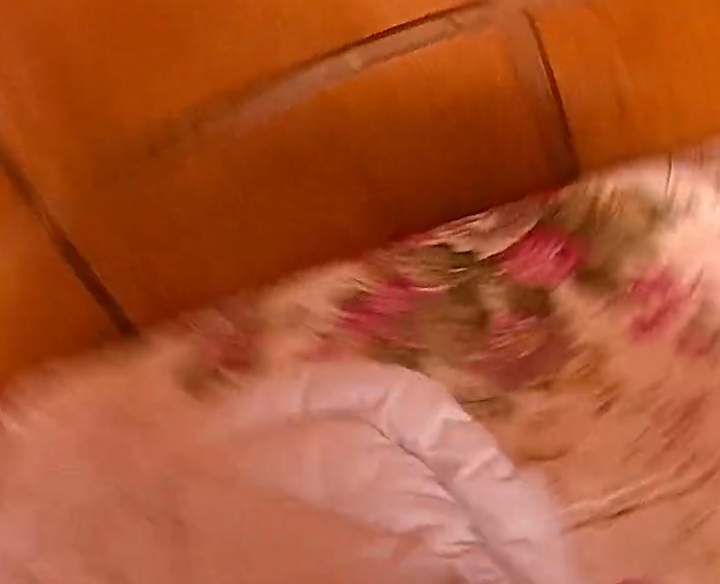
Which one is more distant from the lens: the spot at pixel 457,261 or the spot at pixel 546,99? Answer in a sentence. In this photo, of the spot at pixel 457,261 and the spot at pixel 546,99, the more distant one is the spot at pixel 546,99.
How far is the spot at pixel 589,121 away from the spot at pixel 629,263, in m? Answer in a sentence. The distance from the spot at pixel 589,121 to the spot at pixel 629,263 is 0.155 m.
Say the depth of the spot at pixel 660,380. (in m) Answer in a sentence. In camera coordinates, the spot at pixel 660,380 has a depth of 0.240 m.
